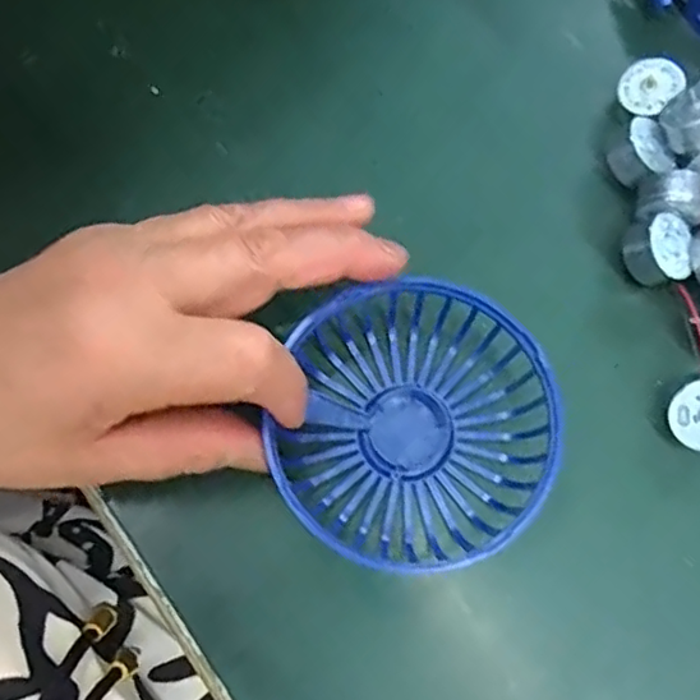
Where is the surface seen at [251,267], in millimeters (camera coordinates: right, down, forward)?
(-28, -24, 205)

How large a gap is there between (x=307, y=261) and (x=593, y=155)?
0.135m

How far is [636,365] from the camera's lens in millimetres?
259

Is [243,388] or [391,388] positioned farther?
[391,388]

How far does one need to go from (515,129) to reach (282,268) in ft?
0.416

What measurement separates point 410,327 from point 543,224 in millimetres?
65

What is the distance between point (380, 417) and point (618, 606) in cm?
10.6

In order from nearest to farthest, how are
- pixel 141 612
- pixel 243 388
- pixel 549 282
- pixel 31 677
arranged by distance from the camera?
1. pixel 243 388
2. pixel 31 677
3. pixel 549 282
4. pixel 141 612

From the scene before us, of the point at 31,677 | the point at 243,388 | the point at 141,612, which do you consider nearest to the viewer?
the point at 243,388

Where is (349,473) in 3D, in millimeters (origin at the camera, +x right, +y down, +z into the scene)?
(0, 42, 245)

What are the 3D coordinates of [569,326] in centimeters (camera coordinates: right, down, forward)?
(8.0, -0.9, 26.1)

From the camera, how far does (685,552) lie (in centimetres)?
24.9

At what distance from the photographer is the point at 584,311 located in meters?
0.263

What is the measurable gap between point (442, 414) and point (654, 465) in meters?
0.079

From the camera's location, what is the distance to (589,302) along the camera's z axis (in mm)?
264

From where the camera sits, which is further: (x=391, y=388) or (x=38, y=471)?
(x=391, y=388)

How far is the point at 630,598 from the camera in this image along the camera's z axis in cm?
24.9

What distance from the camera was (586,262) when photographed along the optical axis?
267mm

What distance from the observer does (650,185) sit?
0.848ft

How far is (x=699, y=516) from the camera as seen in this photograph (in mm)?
250

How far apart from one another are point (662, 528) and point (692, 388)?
5.2 cm

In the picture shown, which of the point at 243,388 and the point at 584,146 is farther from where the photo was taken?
the point at 584,146

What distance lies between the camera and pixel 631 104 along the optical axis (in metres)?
0.272
